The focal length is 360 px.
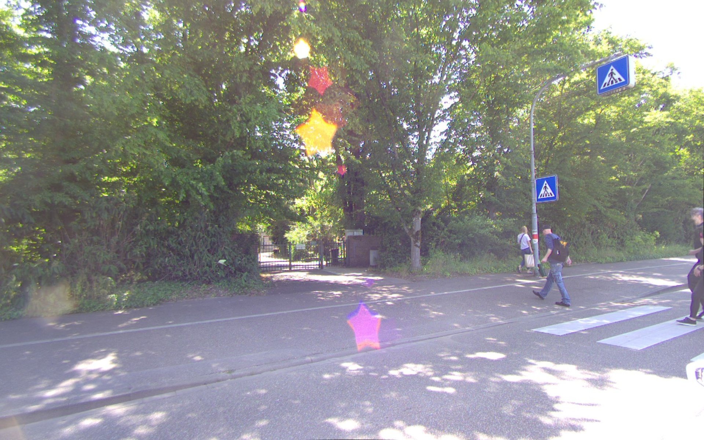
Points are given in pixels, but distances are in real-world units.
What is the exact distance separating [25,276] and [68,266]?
5.77ft

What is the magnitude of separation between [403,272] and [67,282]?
8.86 metres

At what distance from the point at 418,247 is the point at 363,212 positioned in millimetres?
5956

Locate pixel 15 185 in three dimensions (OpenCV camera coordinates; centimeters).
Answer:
(-723, -76, 770)

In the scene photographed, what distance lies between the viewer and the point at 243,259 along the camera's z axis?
1093cm

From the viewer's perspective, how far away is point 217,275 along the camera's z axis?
30.9 feet

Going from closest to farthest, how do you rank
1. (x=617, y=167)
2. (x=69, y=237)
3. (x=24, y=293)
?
1. (x=24, y=293)
2. (x=69, y=237)
3. (x=617, y=167)

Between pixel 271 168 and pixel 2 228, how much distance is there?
5.82 meters

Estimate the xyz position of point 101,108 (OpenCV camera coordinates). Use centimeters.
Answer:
(-481, -209, 687)

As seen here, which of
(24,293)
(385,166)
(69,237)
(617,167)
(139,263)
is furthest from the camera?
(617,167)

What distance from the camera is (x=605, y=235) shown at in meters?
19.3

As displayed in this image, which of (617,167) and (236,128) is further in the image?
(617,167)

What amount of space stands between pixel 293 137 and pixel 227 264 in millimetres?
3821

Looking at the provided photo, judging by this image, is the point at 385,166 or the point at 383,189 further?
the point at 385,166

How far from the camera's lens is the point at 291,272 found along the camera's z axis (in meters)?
13.2

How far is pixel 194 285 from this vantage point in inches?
341

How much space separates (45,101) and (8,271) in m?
3.78

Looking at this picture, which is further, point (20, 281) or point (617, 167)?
point (617, 167)

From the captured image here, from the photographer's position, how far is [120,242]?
8.76m

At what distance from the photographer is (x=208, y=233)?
915cm

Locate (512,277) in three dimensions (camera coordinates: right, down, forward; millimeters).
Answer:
(4773, 1609, 10960)

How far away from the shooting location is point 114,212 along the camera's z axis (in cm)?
965

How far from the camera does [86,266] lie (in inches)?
333
